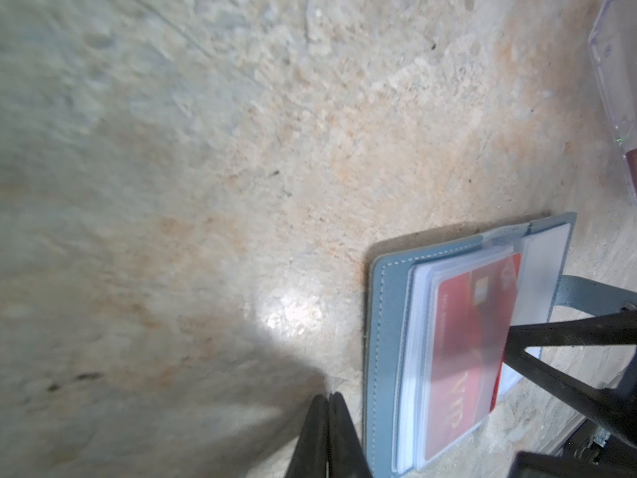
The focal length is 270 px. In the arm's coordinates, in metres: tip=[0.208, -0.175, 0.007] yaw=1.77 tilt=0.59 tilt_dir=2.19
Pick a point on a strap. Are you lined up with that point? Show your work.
Strap: pixel (595, 290)
Going straight down, the gripper lands at: (320, 404)
Offset right in the picture ≈ 0.181 m
Offset up in the picture ≈ 0.013 m
Picture right, in the arm's axes = (cos(yaw), sin(yaw)) = (cos(1.77), sin(1.77)) = (-0.198, 0.980)
Picture up, in the arm's axes = (-sin(yaw), cos(yaw)) = (-0.980, -0.198)
Move = offset right × picture right + offset up × picture up = 0.181 × (-0.198, 0.980) + 0.013 × (-0.980, -0.198) = (-0.049, 0.175) m
Target = tip + move = (0.208, -0.175) + (-0.049, 0.175) = (0.159, 0.000) m
Length of the move = √((-0.049)² + 0.175²) = 0.182 m
Lined up (within 0.02 m)? 0.182 ≥ 0.02, so no
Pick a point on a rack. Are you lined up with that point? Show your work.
Rack: pixel (636, 83)
Going straight down, the gripper lands at: (320, 404)
Offset right in the picture ≈ 0.225 m
Offset up in the picture ≈ 0.131 m
Picture right, in the arm's axes = (cos(yaw), sin(yaw)) = (cos(1.77), sin(1.77)) = (-0.198, 0.980)
Picture up, in the arm's axes = (-sin(yaw), cos(yaw)) = (-0.980, -0.198)
Move = offset right × picture right + offset up × picture up = 0.225 × (-0.198, 0.980) + 0.131 × (-0.980, -0.198) = (-0.173, 0.195) m
Target = tip + move = (0.208, -0.175) + (-0.173, 0.195) = (0.035, 0.020) m
Length of the move = √((-0.173)² + 0.195²) = 0.261 m
Lined up (within 0.02 m)? 0.261 ≥ 0.02, so no
